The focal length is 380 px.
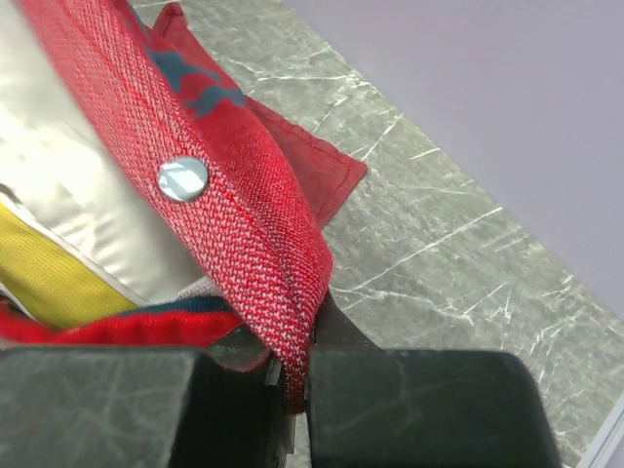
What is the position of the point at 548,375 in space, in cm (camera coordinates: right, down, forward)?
(35.0, 22.0, 58.1)

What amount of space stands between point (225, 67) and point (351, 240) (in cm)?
38.2

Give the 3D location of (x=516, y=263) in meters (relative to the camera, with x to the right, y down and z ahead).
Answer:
(0.326, 0.053, 0.634)

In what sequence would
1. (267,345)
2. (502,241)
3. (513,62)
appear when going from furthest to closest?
1. (502,241)
2. (513,62)
3. (267,345)

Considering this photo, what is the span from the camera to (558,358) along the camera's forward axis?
592mm

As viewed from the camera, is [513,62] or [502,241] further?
[502,241]

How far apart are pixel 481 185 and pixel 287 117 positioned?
360 mm

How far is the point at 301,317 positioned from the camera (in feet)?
0.31

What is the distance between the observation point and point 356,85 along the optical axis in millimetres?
705

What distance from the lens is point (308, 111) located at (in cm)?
67.2

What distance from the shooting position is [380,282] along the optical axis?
1.941 feet

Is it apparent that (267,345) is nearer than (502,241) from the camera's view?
Yes

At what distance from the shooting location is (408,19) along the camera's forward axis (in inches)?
22.32

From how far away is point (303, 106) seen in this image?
0.67m

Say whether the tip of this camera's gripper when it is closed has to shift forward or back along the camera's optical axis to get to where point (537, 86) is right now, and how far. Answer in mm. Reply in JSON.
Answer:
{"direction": "forward", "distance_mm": 338}

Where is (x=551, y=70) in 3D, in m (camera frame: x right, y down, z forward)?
(0.282, -0.197, 0.462)

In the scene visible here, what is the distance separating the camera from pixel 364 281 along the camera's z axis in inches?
23.17

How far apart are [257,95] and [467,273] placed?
1.529 ft

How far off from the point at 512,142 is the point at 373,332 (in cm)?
35.2

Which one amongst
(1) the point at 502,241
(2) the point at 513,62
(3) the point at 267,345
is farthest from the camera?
(1) the point at 502,241

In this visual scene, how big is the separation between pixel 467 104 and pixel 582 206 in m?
0.22

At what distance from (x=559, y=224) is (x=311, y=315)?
0.63 metres

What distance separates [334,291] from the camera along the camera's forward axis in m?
0.58

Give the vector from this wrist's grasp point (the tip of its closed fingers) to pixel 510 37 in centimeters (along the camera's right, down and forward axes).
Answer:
(24.3, -26.1, 32.4)

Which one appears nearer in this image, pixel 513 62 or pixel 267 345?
pixel 267 345

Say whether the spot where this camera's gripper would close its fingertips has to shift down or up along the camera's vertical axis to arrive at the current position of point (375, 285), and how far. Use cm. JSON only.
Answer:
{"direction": "down", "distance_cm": 6.3}

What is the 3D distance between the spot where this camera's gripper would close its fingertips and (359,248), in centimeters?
46.0
